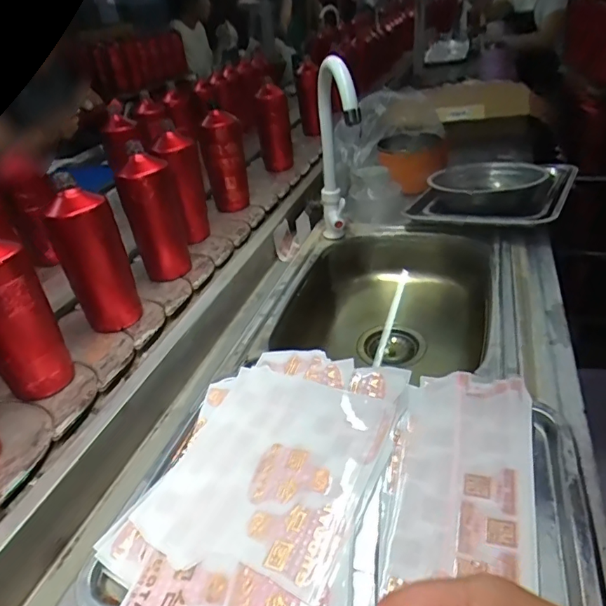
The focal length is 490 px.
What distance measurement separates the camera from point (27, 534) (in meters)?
0.436

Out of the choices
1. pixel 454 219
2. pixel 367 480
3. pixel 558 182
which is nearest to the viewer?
pixel 367 480

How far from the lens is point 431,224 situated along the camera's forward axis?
0.861 m

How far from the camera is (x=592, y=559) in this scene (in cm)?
35.0

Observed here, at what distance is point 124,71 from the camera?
2057mm

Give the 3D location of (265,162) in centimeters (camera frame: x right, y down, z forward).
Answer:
(-9.5, -35.7, 123.9)

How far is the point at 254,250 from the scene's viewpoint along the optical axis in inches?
31.70

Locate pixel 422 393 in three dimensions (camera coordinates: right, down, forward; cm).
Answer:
(12.5, 9.5, 51.2)

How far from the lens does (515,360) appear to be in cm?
55.9

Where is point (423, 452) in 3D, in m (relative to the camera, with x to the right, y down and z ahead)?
(0.117, 0.144, 0.471)

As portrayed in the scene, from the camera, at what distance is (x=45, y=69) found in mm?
1932

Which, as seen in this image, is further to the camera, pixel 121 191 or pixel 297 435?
pixel 121 191

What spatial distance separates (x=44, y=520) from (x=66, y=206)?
36.3 cm

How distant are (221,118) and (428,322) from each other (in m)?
0.544

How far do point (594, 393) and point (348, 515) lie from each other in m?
0.931

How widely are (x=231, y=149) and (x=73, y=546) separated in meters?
0.724

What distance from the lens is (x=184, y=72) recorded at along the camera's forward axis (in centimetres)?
233.4

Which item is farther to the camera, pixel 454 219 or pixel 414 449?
pixel 454 219

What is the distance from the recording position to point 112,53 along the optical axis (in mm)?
2040

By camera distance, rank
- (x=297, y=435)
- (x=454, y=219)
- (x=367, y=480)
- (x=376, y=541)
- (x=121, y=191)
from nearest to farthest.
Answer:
(x=376, y=541), (x=367, y=480), (x=297, y=435), (x=121, y=191), (x=454, y=219)

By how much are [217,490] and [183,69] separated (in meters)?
2.327

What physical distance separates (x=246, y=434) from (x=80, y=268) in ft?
1.049

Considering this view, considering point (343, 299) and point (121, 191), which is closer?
point (121, 191)
